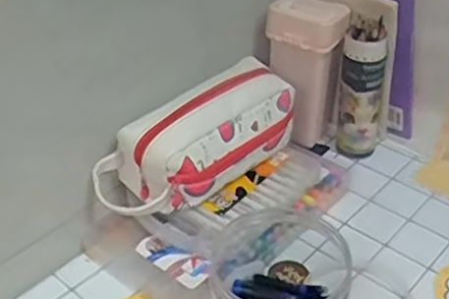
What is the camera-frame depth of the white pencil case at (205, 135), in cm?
64.1
